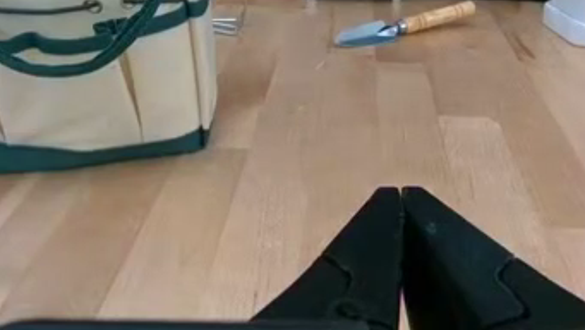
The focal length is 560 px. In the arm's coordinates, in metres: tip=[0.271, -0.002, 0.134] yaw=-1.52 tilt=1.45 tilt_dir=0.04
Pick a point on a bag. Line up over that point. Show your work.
Bag: at (36, 30)
Going straight down, the gripper lands: below the image
Offset right in the image ≈ -0.182 m
Offset up in the image ≈ 0.207 m
Image right, in the arm's axes = (cos(yaw), sin(yaw)) = (cos(-1.52), sin(-1.52)) = (0.051, -0.999)
Image up, in the arm's axes = (-sin(yaw), cos(yaw)) = (0.999, 0.051)
Move = offset right * image right + offset up * image up = -0.182 * (0.051, -0.999) + 0.207 * (0.999, 0.051) = (0.198, 0.192) m
Goal = tip + move = (0.271, -0.002) + (0.198, 0.192) = (0.469, 0.190) m
Length of the move = sqrt(0.198^2 + 0.192^2) = 0.276 m
Lined up already (within 0.02 m)? 0.276 >= 0.02, so no
